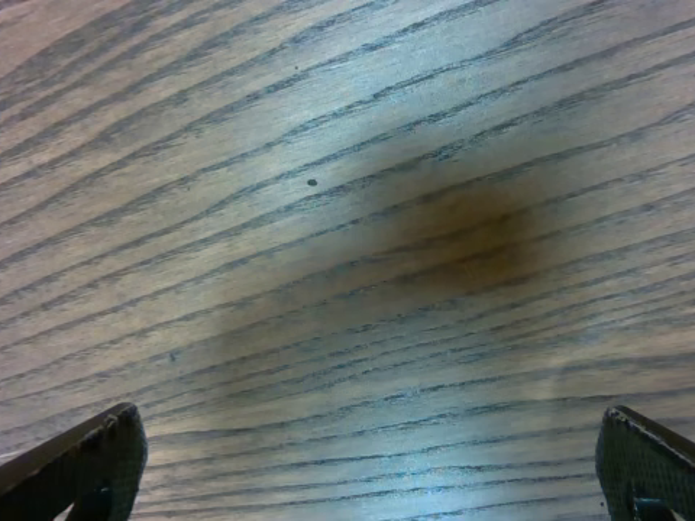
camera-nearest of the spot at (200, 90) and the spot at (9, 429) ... the spot at (200, 90)
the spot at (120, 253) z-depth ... 5.3 inches
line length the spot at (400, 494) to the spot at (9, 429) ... 4.9 inches
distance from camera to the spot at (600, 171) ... 4.3 inches
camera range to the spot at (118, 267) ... 5.3 inches
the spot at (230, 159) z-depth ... 4.9 inches
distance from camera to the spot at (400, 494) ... 5.3 inches
